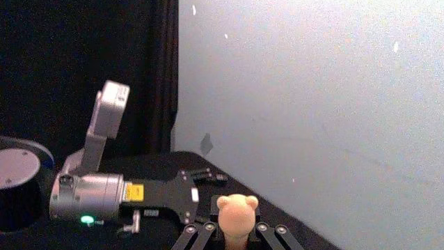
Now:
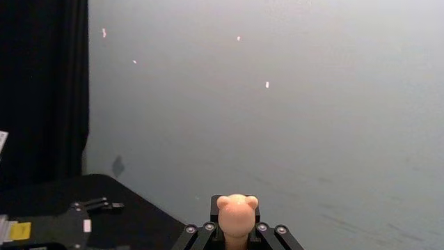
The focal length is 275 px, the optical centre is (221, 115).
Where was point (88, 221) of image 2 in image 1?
[195, 191]
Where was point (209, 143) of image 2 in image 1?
[312, 119]
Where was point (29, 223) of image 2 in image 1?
[142, 186]
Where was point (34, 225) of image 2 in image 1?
[146, 189]
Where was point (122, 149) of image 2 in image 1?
[211, 127]
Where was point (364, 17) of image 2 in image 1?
out of view
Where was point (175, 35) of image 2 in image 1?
[273, 2]
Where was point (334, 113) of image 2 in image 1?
out of view
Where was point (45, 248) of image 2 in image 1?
[157, 212]
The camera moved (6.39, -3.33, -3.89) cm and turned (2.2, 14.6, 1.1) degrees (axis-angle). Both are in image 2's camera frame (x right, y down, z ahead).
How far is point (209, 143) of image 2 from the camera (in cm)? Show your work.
In image 1: (312, 119)
Lens distortion: small
Without the rotation = (312, 119) rotated by (-2.2, -14.6, -1.1) degrees = (239, 128)
Shift in x = 239 - 209 = 30 px
Pixels from centre = 239 - 221 = 18 px
Depth = (focal length * move right - pixels from centre * move ahead) / shift = (275 * 6.39 - 18 * (-3.89)) / 30 = (1757.25 - (-70.02)) / 30 = 1827.27 / 30 = 60.9 cm
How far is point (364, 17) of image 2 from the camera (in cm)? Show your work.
In image 1: out of view, so can't triangulate
Depth by eye: about 40.2 cm
